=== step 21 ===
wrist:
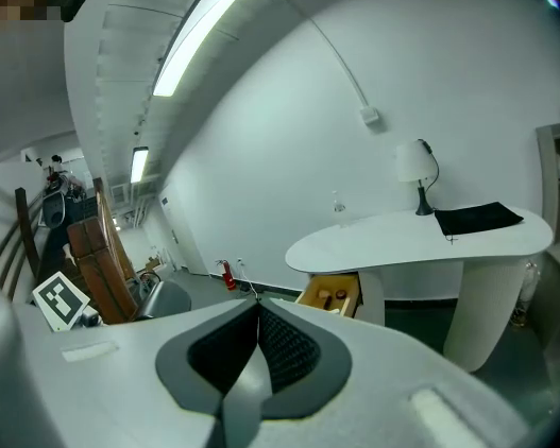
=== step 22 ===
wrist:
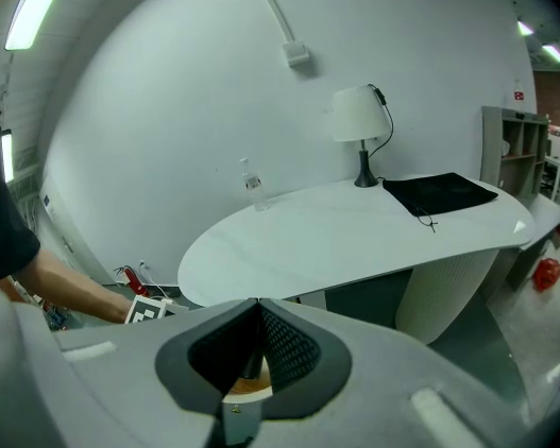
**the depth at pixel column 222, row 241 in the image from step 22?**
54cm

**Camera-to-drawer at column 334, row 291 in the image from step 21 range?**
74cm

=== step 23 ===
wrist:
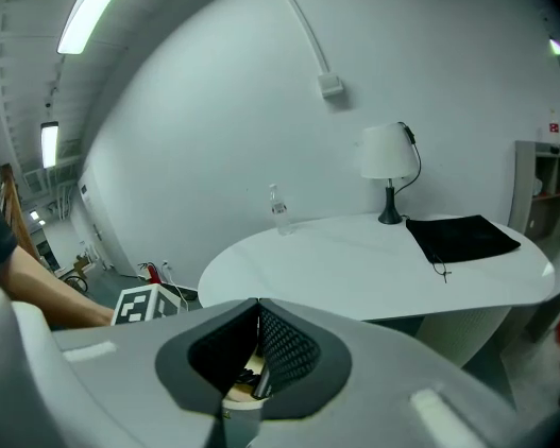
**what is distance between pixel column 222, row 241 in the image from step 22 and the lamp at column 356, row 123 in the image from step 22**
58cm

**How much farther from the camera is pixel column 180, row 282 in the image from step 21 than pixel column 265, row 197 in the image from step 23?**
233cm

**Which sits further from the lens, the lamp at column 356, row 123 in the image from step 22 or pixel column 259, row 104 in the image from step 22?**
pixel column 259, row 104 in the image from step 22

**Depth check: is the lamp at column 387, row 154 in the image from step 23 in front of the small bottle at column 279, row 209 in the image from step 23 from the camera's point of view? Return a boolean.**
true

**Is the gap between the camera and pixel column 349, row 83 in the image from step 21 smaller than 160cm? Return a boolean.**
true

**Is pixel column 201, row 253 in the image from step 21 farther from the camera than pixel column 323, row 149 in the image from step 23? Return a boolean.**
true

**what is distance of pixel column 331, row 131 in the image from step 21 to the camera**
89cm

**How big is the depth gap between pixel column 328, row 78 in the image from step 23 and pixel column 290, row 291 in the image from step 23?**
9cm

